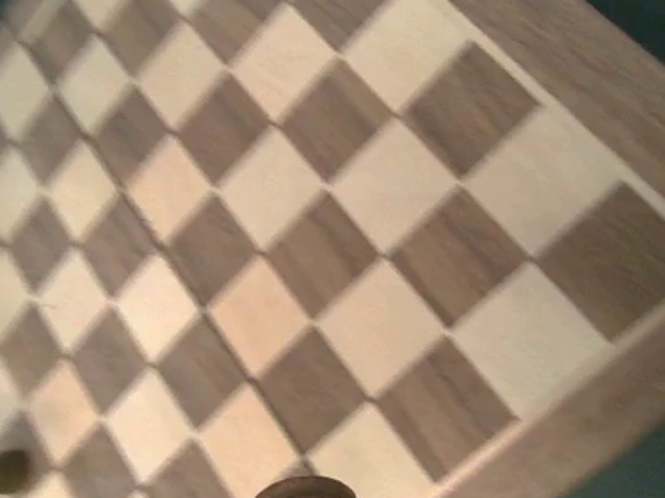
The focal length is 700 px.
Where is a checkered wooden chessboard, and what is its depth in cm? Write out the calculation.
Location: (255, 219)
Edge pixels: (26, 446), (480, 32)
Size in pixels = √((480 - 26)² + (446 - 32)²) = 614 px
True size ≈ 21.6 cm
Distance = focal length × true size / size in pixels = 700 × 21.6 / 614 = 24.6 cm
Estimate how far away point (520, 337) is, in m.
0.185
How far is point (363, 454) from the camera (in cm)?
20.3
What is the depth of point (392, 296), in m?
0.203
